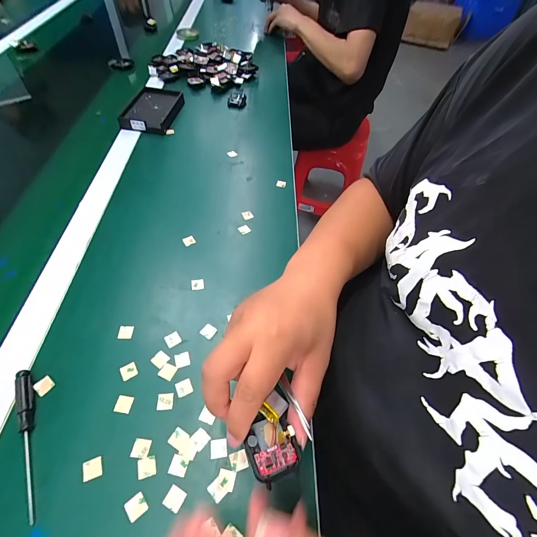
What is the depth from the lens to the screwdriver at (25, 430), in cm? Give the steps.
Opposite edges: (21, 370), (34, 524)
Physical size across the line of sight ≈ 14.3 cm
Size in the image = sqrt((34 - 21)^2 + (524 - 370)^2) = 155 px
Focal length ≈ 300 px
Depth = focal length * physical size / size in the image = 300 * 14.3 / 155 = 27.7 cm
